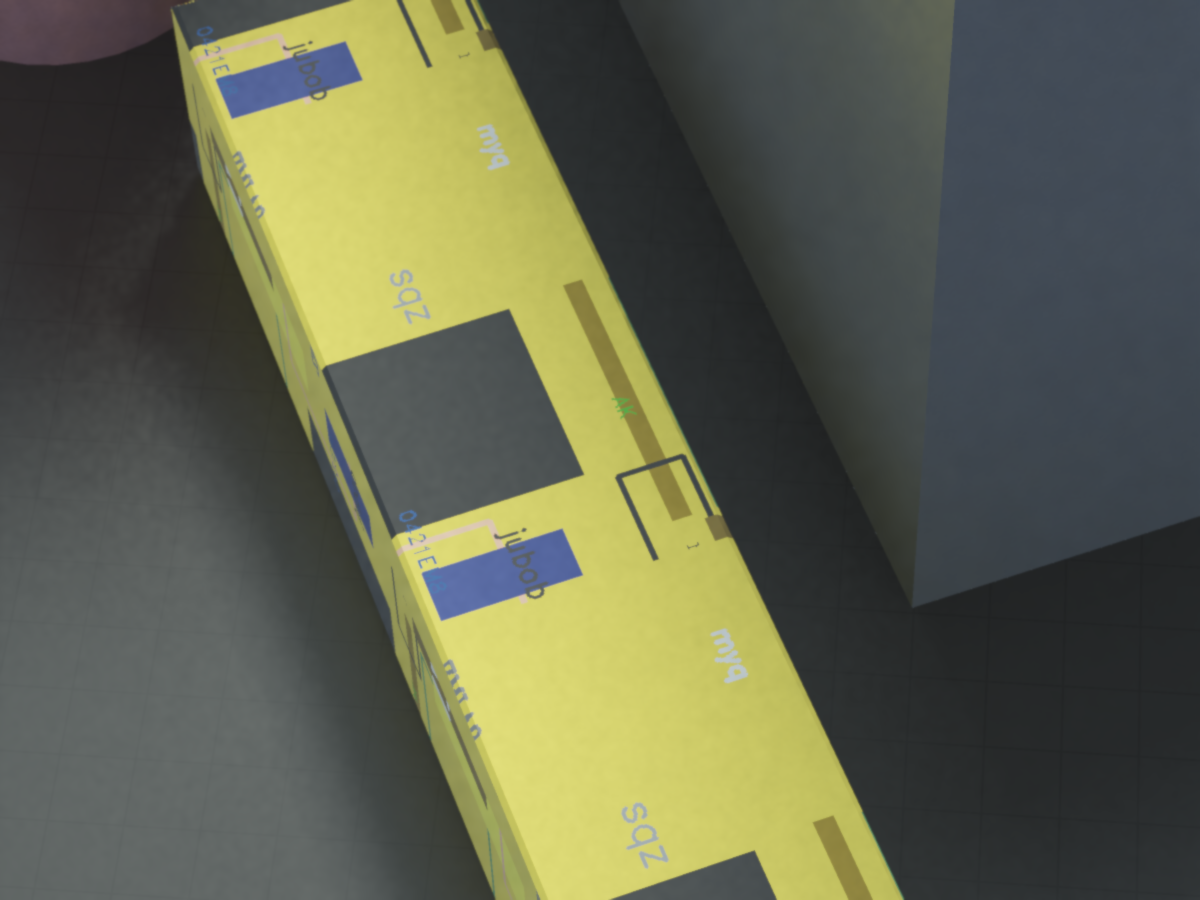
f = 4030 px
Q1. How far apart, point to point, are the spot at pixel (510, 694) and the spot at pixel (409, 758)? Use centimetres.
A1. 4.5 centimeters.

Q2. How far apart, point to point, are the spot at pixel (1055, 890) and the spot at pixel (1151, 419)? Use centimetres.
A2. 6.8 centimeters.

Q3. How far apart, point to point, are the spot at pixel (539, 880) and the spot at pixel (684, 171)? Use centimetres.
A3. 15.6 centimeters.

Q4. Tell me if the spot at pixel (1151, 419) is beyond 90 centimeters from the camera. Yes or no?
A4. No.

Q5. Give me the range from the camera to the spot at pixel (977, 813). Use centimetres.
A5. 57.1 centimeters.

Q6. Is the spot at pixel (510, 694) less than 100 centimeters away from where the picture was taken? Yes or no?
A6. Yes.

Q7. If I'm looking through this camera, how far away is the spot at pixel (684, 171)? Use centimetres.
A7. 64.0 centimeters.

